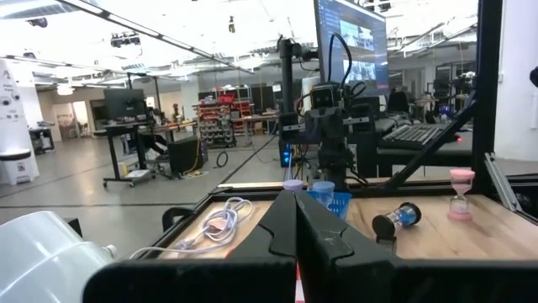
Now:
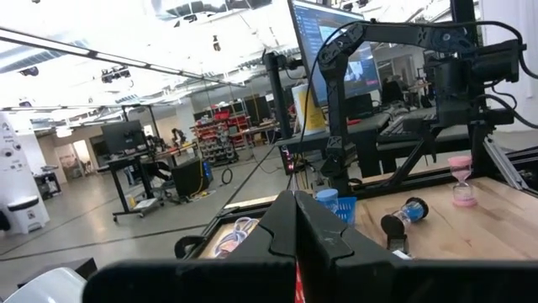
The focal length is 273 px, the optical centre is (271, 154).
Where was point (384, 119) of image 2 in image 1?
[389, 124]
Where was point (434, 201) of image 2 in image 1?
[427, 210]
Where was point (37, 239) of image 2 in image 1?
[24, 192]
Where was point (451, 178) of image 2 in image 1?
[448, 191]
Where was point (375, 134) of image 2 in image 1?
[377, 137]
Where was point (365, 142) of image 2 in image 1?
[366, 144]
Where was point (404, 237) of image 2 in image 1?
[393, 239]
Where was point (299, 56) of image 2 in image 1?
[315, 48]
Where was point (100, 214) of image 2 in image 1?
[91, 177]
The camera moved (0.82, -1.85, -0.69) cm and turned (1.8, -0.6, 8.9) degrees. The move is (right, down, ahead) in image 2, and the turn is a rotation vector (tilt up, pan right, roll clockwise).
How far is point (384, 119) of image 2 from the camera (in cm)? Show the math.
In image 1: (389, 124)
Lens distortion: small
With the camera's turn undone = (389, 124) rotated by (-1.8, 0.6, -8.9) degrees = (387, 114)
Shift in y = 114 - 119 = -5 px, too small to triangulate
Estimated depth: about 114.3 cm
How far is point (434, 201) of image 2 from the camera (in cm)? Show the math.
In image 1: (427, 210)
Lens distortion: small
With the camera's turn undone = (427, 210) rotated by (-1.8, 0.6, -8.9) degrees = (439, 194)
Shift in y = 194 - 201 = -7 px, too small to triangulate
Estimated depth: about 62.2 cm
